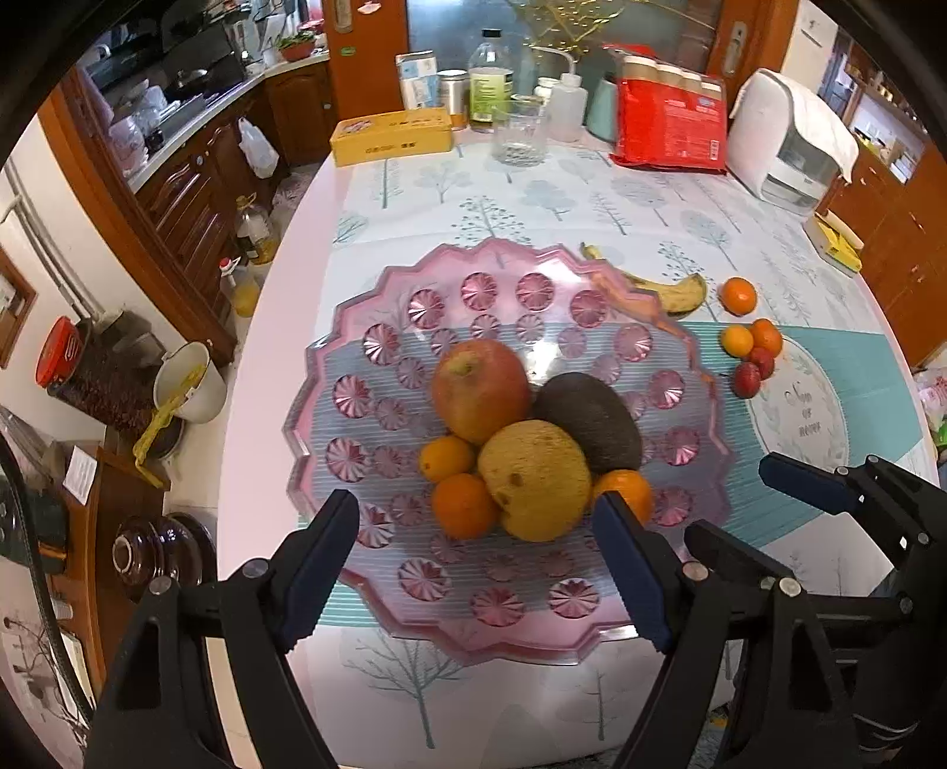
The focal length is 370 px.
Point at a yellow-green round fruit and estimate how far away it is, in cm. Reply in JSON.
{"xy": [534, 468], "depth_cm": 17.7}
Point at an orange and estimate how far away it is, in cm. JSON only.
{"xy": [465, 508], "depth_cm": 19.5}
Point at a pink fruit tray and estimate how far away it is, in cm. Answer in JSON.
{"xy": [491, 596], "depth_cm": 18.1}
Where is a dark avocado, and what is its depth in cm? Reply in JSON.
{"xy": [577, 401], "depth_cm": 21.7}
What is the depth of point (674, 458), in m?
0.216
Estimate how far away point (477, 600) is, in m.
0.178
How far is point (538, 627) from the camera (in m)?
0.160
